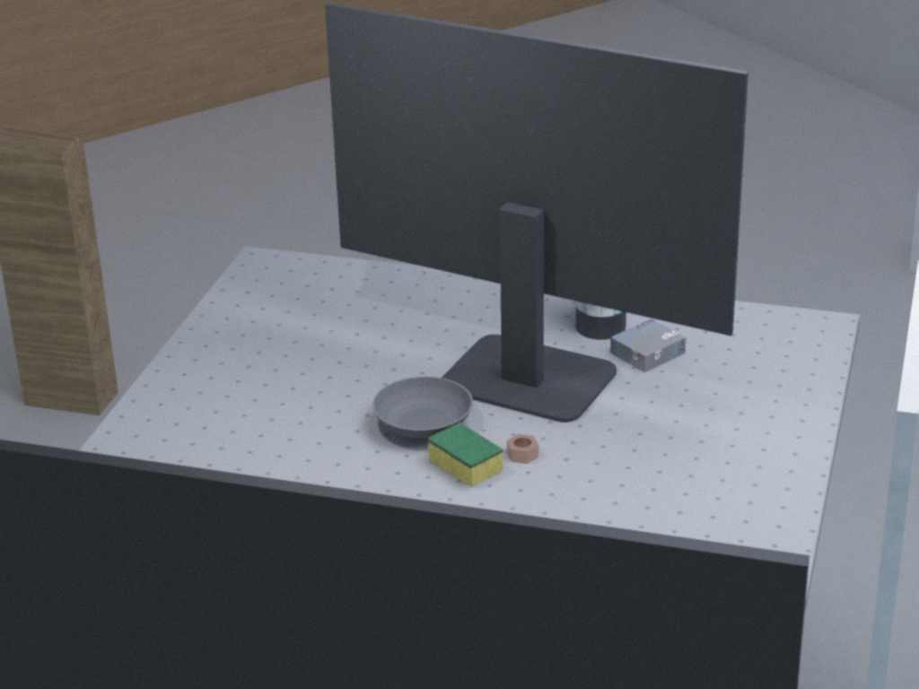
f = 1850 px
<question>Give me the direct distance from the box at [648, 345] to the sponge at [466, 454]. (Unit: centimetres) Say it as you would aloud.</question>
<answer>thirty-nine centimetres</answer>
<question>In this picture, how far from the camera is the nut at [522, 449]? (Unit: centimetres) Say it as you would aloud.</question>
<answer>two hundred forty-seven centimetres</answer>
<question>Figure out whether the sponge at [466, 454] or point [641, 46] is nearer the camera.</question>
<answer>the sponge at [466, 454]</answer>
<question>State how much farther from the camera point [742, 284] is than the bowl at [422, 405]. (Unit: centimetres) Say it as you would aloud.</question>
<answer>two hundred eleven centimetres</answer>
